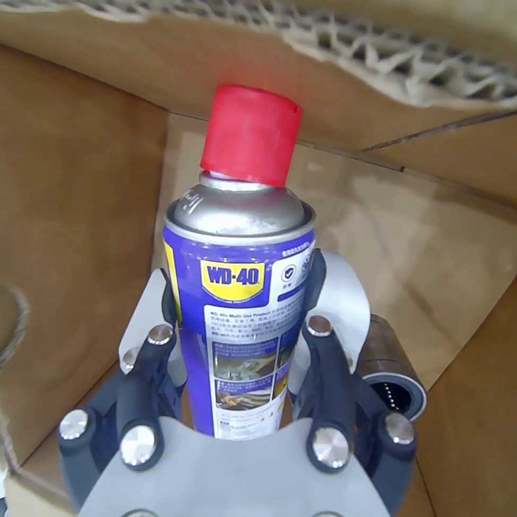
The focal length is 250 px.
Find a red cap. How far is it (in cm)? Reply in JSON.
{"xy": [250, 134], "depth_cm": 7.9}
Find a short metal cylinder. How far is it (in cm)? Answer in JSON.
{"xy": [391, 367], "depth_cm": 15.4}
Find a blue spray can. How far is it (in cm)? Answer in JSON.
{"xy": [239, 298], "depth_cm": 8.8}
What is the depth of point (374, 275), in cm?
20.0
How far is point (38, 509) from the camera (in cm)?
13.2
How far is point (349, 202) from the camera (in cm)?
18.5
